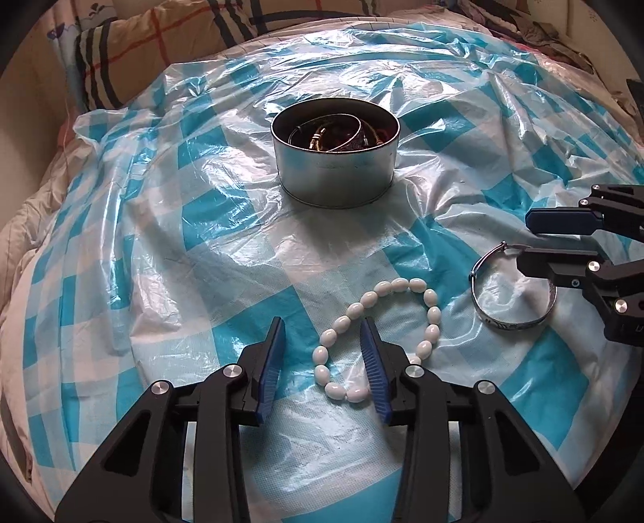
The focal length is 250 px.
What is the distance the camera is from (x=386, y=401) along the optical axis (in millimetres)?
70

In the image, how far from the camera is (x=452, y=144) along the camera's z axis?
7.32 inches

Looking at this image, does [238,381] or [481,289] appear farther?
[481,289]

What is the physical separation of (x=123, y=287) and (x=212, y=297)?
0.339 ft

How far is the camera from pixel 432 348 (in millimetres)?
112

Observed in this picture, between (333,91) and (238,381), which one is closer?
(238,381)

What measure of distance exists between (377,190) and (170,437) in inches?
7.27

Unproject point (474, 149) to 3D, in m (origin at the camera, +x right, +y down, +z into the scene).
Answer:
(0.139, -0.102, 0.176)

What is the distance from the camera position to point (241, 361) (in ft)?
0.282

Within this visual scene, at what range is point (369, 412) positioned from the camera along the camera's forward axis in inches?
3.77

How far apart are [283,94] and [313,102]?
0.102 m

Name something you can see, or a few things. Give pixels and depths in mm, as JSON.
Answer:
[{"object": "crinkled blue-and-white plastic sheet", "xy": [209, 225], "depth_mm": 166}]

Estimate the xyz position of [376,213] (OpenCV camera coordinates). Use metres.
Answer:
(0.039, -0.033, 0.167)

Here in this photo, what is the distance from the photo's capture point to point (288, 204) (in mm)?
179

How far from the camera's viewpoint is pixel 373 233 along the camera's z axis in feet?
0.514

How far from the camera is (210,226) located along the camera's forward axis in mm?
166

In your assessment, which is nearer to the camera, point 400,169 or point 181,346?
point 181,346

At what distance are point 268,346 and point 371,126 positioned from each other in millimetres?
188
